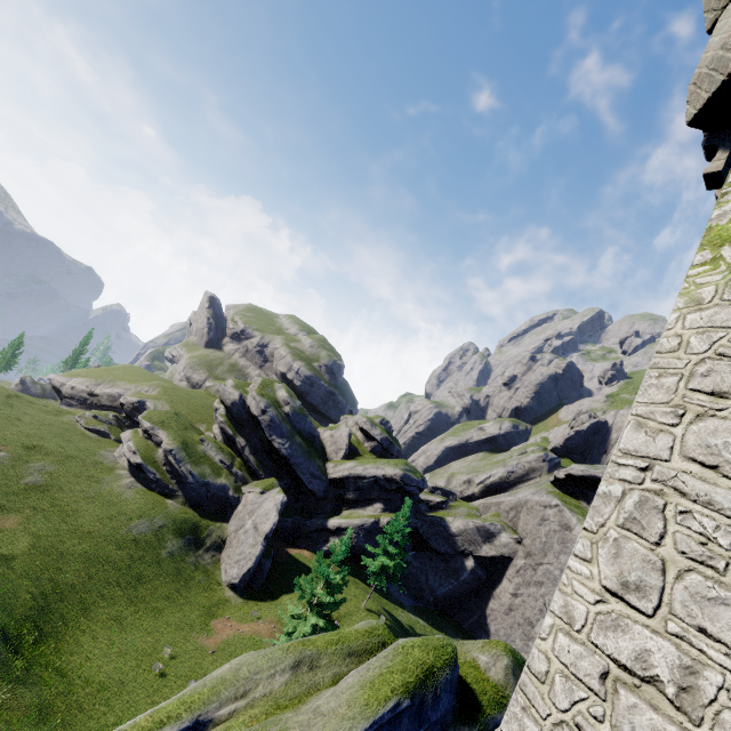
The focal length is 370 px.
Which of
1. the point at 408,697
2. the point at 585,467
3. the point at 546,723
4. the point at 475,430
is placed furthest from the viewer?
the point at 475,430

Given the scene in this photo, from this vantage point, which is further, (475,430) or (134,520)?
(475,430)

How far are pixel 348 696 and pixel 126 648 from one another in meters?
25.7

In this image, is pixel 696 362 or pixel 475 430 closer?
pixel 696 362

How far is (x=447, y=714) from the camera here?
6.35 metres

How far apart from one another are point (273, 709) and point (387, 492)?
122ft

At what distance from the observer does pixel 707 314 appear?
12.7 ft

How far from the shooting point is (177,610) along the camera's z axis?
2816 centimetres

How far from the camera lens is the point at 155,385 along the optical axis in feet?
173

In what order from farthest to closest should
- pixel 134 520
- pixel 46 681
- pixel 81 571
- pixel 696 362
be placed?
pixel 134 520 > pixel 81 571 > pixel 46 681 > pixel 696 362

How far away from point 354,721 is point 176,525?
116 feet

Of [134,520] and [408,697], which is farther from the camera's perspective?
[134,520]

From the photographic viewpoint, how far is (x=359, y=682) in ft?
21.0

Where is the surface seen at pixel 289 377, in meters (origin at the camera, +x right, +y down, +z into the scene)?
(-14.18, 2.24, 68.25)

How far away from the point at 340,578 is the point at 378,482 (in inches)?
753

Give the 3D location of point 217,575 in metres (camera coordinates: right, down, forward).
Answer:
(-13.72, 19.44, 33.91)

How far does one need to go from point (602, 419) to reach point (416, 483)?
42484 mm

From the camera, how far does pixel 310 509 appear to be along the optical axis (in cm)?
4538

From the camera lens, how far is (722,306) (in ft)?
12.4

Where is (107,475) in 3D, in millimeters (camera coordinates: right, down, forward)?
(-25325, 10837, 35938)

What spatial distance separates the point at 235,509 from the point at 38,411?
25.7m

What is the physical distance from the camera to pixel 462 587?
43312 millimetres

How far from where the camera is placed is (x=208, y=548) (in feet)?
117
